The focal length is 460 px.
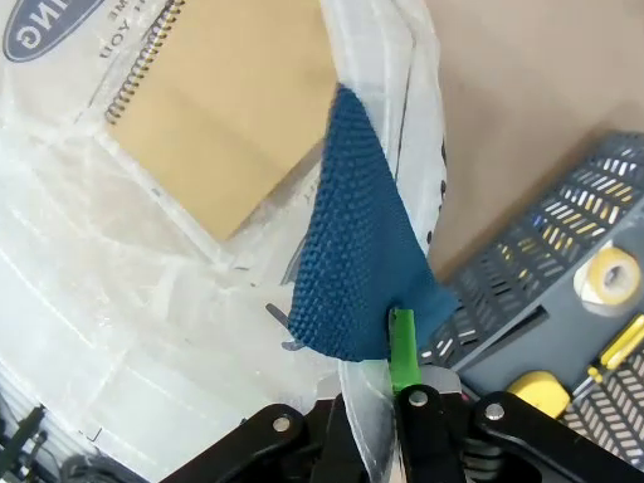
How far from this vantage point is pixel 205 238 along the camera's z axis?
0.383 meters

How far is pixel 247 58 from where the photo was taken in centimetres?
31.1

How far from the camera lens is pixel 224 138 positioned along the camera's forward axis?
1.100 ft

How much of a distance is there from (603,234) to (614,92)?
174 mm

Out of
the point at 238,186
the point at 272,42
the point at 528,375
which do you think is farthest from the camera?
the point at 528,375

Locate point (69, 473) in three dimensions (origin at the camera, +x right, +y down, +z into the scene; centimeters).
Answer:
(-48.3, 43.8, 69.1)

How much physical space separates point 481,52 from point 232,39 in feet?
0.626

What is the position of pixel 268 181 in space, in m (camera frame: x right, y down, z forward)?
(-0.041, -0.046, 0.347)

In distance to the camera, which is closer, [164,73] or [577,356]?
[164,73]

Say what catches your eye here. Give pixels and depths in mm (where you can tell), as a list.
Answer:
- basket (623, 196): 236 mm
- navy strap (354, 242)

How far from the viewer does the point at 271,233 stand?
1.239 ft

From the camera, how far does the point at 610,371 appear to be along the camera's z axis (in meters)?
0.390

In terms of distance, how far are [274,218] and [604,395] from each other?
0.369 metres

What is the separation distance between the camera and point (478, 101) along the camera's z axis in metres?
0.332

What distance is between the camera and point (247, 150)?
13.30 inches

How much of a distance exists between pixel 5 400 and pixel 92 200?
23.88 inches

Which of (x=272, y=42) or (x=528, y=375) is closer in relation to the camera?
(x=272, y=42)

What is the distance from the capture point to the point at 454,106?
335mm
